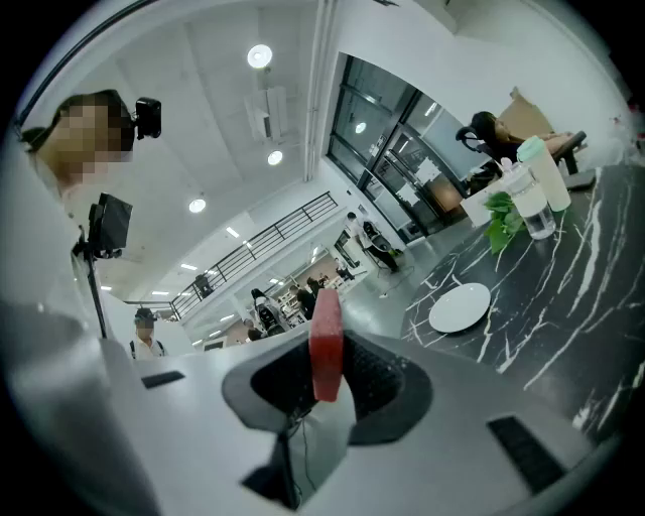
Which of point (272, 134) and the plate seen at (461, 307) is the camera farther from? point (272, 134)
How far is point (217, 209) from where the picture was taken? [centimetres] 477.8 centimetres
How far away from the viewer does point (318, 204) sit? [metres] 5.630 metres
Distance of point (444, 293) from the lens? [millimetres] 376 millimetres
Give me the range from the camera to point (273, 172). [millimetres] 5351 millimetres
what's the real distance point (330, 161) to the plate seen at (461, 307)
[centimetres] 610.9 centimetres
